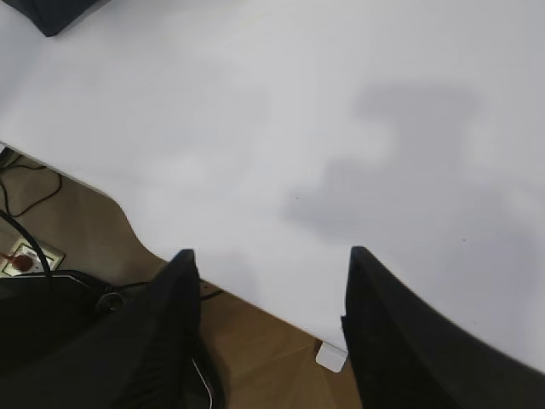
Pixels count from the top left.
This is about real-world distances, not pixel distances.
Q1. Straight-line distance, the point at (26, 32) to the point at (33, 120)?
A1. Around 8.7 centimeters.

Q2. Say how far the point at (12, 254) is from the point at (281, 129).
A2. Around 84.5 centimeters.

Q3. Which is the closer of the two, the point at (12, 254) or the point at (279, 201)?
A3. The point at (279, 201).

Q4. How long would a straight line from the point at (279, 201) to the point at (297, 250) be?
A4. Around 4.2 centimeters.

Q5. Let me know the depth of the point at (26, 32).
A5. Around 37.0 centimeters.

